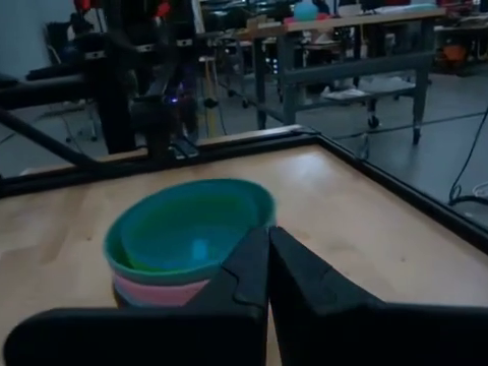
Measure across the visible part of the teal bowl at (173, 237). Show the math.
True size ≈ 13.9 cm
Opposite edges: (105, 254), (273, 211)
Apparent size = sqrt((273 - 105)^2 + (254 - 211)^2) = 173 px
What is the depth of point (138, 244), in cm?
29.3
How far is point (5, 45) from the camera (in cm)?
488.0
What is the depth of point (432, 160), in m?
2.43
